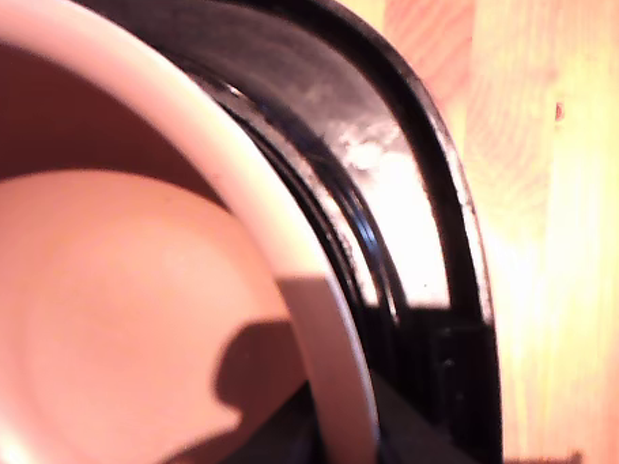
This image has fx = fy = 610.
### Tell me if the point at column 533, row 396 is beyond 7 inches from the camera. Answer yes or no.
Yes

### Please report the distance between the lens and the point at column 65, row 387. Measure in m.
0.16 meters

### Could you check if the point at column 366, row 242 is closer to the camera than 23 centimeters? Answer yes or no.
Yes

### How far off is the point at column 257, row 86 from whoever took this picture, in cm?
15 centimeters

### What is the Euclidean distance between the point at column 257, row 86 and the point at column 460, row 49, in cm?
17 centimeters

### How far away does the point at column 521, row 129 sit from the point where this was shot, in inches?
11 inches

